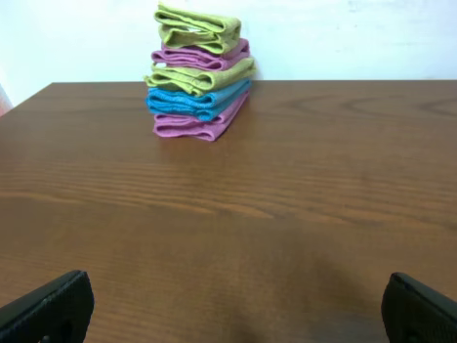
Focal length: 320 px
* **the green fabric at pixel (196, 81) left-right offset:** left: 2 inches
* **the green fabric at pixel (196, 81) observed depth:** 17 inches
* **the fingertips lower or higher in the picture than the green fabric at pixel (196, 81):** lower
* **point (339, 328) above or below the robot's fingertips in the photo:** below
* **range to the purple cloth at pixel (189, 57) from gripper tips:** 16 inches
